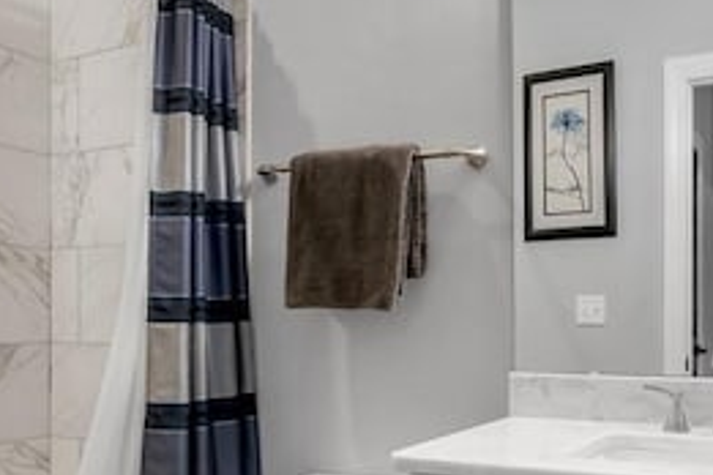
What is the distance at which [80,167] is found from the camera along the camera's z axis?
264cm

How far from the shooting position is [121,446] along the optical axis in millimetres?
2039

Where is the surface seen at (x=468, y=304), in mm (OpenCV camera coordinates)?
(265, 159, 1961)

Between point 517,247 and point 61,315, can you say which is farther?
point 61,315

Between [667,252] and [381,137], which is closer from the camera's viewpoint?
[667,252]

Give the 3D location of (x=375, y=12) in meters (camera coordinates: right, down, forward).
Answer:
(0.06, -0.54, 2.14)

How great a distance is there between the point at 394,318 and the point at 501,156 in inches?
18.3

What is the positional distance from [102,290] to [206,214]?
0.62 metres

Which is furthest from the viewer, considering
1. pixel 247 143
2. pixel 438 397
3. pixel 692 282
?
pixel 247 143

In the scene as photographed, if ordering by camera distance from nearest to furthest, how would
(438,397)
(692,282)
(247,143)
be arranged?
(692,282) < (438,397) < (247,143)

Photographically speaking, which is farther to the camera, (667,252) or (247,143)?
(247,143)

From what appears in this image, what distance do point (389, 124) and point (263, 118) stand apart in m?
0.38

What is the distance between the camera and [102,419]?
204 cm

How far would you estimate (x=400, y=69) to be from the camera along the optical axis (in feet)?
6.88

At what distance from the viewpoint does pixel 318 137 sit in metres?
2.22

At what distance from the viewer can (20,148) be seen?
2.63 m

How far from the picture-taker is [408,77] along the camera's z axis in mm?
2083

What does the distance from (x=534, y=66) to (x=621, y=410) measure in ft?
2.52

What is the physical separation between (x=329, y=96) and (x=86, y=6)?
91 centimetres

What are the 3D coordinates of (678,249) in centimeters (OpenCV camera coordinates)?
(67, 3, 170)

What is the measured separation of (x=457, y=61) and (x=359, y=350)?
730mm

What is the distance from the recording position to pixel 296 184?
2.08 metres

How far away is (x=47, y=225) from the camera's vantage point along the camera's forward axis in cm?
268
